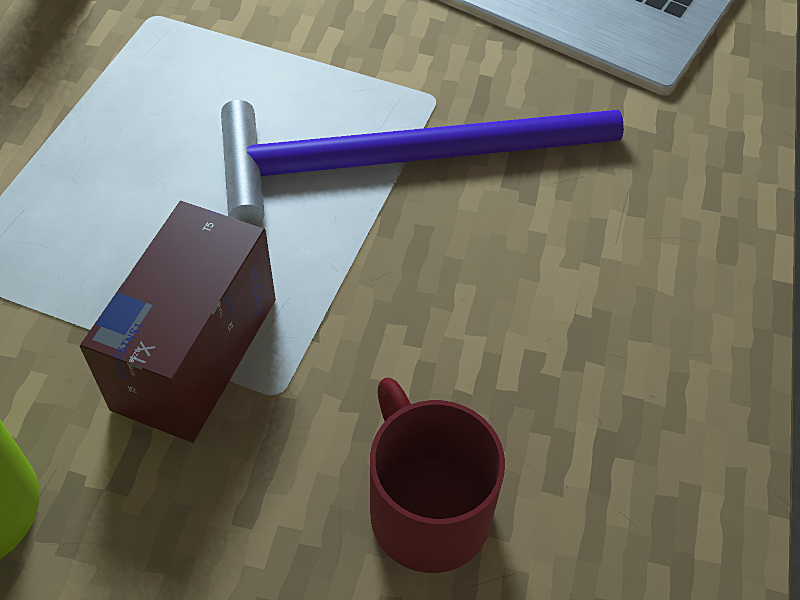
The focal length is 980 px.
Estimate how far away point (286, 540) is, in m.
0.602
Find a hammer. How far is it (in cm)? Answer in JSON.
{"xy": [387, 147], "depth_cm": 75.9}
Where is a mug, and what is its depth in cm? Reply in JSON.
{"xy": [432, 481], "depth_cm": 62.2}
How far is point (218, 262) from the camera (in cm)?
61.7
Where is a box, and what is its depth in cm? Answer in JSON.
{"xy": [182, 320], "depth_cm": 59.2}
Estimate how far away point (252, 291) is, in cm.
65.0
